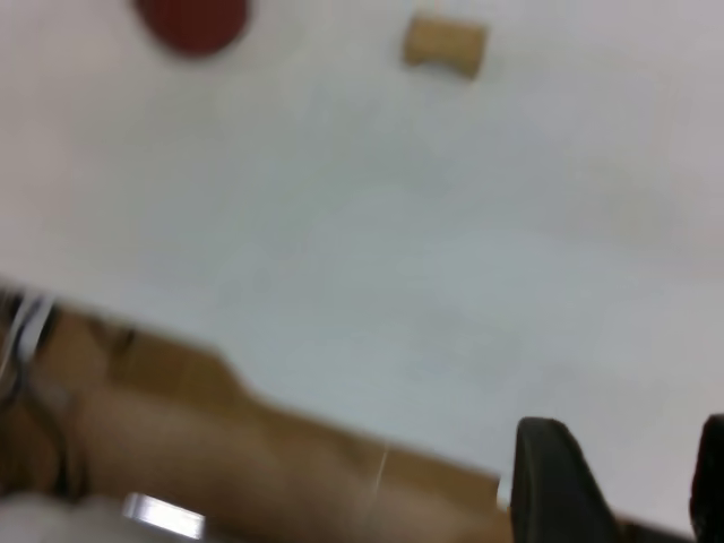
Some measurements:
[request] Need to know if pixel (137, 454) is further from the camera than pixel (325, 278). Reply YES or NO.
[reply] YES
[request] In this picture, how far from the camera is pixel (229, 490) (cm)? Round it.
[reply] Approx. 121 centimetres
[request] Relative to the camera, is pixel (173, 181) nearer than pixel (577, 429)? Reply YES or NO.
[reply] NO
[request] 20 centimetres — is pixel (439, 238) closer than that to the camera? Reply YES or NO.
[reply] NO
